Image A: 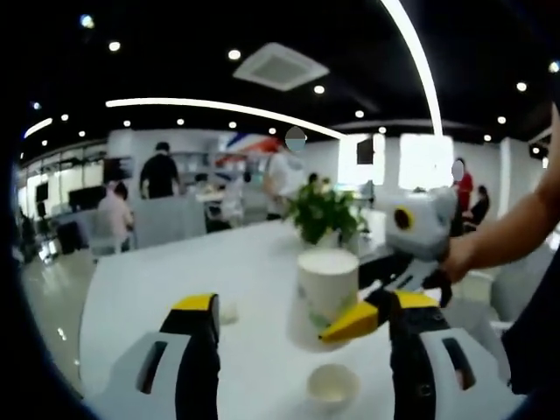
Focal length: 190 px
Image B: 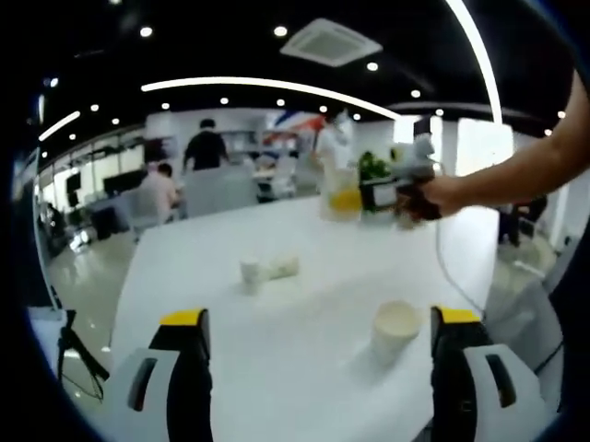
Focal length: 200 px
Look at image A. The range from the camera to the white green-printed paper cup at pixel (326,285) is 0.4 feet.
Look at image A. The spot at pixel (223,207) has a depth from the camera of 8.8 feet.
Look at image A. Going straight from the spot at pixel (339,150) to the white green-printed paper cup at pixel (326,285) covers 22.1 feet.
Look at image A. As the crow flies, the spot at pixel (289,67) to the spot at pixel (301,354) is 8.4 feet.
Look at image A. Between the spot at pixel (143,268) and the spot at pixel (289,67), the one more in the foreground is the spot at pixel (143,268).
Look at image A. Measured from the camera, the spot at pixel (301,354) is 1.0 feet away.
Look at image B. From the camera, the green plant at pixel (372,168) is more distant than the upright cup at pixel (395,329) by 1.9 feet.
